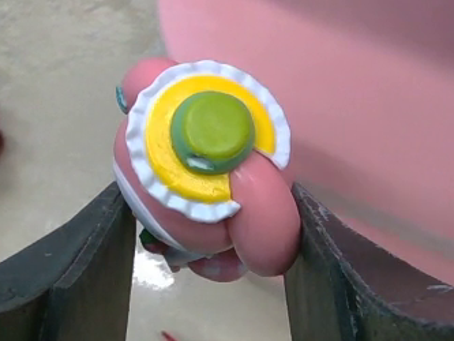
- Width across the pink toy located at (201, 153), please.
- 0.036 m.
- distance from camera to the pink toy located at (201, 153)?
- 0.099 m.
